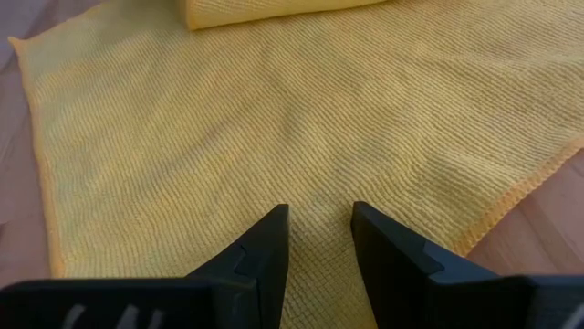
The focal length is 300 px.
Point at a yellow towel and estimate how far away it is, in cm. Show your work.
Location: (398, 104)
Edge pixels: (39, 164), (559, 164)
Apparent size = 559 - 39 = 520 px
Real size ≈ 21.7 cm
Distance from the camera = focal length × real size / apparent size = 300 × 21.7 / 520 = 12.5 cm
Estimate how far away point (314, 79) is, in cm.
14.2
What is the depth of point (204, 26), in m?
0.165
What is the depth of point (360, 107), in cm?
13.0
